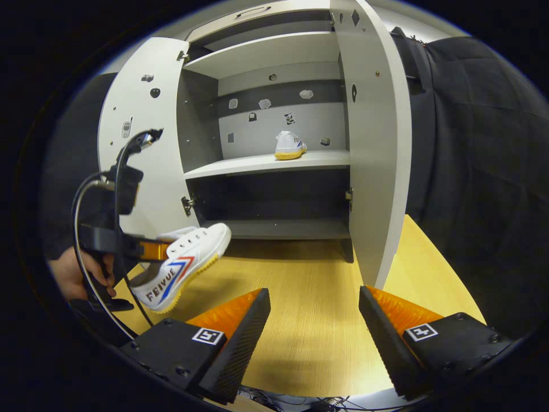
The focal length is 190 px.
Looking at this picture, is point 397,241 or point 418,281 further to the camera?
point 418,281

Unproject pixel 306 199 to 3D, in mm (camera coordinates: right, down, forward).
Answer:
(118, -26, 675)

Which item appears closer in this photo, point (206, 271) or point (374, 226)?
point (374, 226)

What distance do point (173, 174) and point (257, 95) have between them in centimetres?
46.2

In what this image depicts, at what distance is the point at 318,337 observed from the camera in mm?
279

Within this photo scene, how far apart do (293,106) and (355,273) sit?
2.224 ft

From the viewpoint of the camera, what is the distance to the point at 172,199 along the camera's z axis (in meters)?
0.448

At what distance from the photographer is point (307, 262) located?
529 mm

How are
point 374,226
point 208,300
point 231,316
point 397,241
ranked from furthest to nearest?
point 208,300
point 374,226
point 397,241
point 231,316

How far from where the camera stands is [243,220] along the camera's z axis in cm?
59.3

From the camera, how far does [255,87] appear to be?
582 millimetres

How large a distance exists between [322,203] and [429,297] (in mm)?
490

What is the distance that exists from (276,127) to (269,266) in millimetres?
562

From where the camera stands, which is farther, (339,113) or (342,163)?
(339,113)

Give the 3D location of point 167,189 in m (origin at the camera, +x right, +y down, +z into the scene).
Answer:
(-0.293, -0.052, 0.427)

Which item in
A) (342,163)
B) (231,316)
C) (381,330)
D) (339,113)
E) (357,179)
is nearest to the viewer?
(381,330)

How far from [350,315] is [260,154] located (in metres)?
0.679

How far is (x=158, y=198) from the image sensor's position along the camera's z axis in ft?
1.302

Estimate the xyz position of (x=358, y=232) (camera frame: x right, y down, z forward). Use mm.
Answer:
(159, 58, 319)

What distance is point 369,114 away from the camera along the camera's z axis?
0.183 meters

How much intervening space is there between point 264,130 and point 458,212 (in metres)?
1.020

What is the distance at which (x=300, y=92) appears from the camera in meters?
0.555

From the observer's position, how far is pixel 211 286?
1.591 feet
